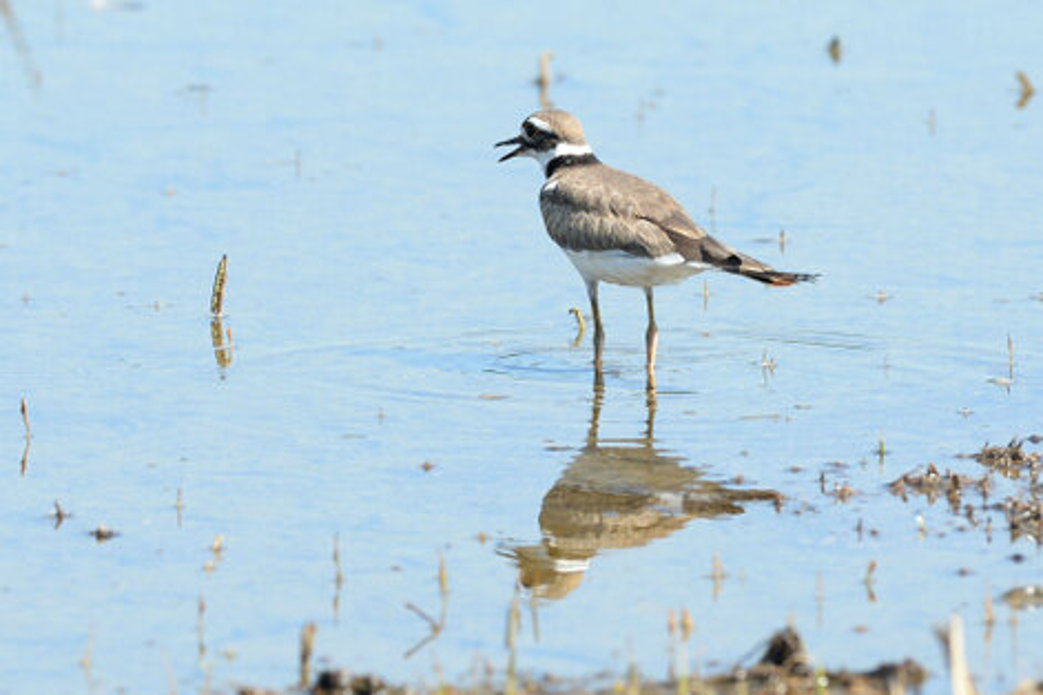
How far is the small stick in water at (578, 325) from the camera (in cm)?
1196.9
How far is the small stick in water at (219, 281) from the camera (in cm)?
1178.9
